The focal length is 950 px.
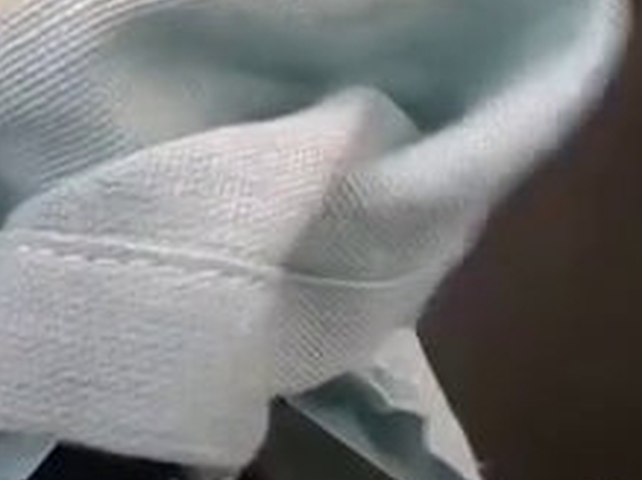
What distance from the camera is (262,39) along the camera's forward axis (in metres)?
0.083

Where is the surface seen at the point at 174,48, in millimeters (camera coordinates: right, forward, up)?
(-12, 80, 16)

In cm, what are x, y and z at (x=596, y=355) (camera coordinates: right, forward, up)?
(12.0, 46.7, -5.2)

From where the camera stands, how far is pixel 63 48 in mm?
75

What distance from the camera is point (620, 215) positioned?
478 millimetres

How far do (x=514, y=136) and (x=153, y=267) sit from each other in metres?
0.035

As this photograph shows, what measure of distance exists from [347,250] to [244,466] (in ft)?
0.067

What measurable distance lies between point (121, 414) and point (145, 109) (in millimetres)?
26

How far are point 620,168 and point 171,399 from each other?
43.4cm

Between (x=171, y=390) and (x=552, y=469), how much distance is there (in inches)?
15.98

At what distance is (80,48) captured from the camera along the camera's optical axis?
0.248 ft

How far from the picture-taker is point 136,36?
0.253 feet

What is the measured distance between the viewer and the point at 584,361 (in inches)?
18.31

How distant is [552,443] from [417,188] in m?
0.392

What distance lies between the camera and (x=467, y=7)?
9.2cm

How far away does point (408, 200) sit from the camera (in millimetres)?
86

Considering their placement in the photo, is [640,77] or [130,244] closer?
[130,244]

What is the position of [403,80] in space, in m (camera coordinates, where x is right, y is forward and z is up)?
(0.007, 0.093, 0.015)

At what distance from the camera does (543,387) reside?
456mm
